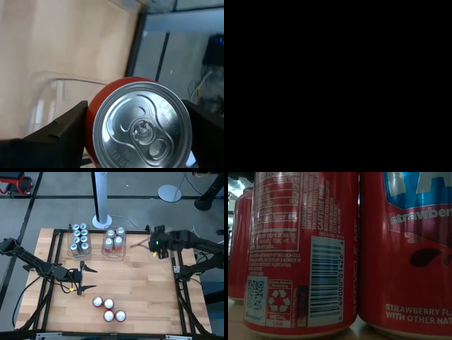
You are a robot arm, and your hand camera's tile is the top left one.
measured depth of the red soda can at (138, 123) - 3.2 inches.
